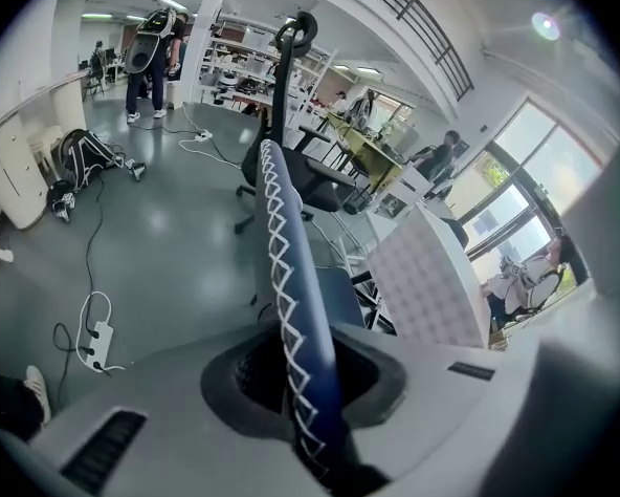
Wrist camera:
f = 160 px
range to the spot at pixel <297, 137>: 2.62 m
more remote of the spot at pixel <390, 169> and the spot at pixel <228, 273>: The spot at pixel <390, 169>
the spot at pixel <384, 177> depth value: 1.57 m
